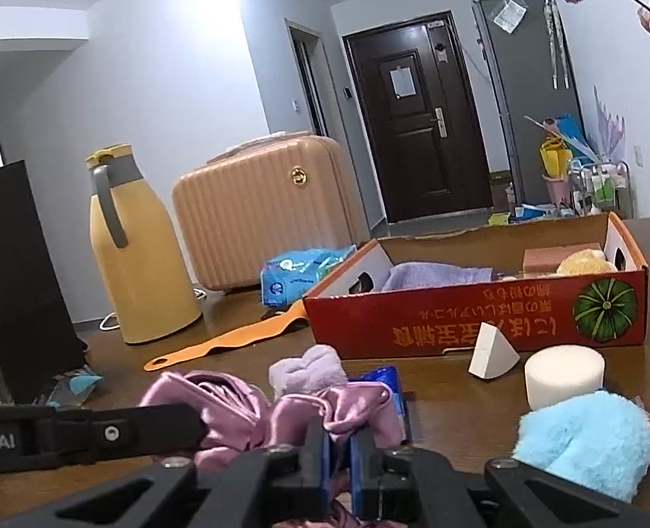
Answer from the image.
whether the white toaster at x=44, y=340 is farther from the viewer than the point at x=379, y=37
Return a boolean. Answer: I can't spot any white toaster.
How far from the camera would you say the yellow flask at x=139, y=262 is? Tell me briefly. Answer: Close to 0.69 m.
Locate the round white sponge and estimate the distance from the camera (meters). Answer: x=565, y=375, 0.29 m
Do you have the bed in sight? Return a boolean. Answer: false
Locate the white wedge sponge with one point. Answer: x=491, y=355
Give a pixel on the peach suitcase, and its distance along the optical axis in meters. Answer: x=264, y=210, 0.80 m
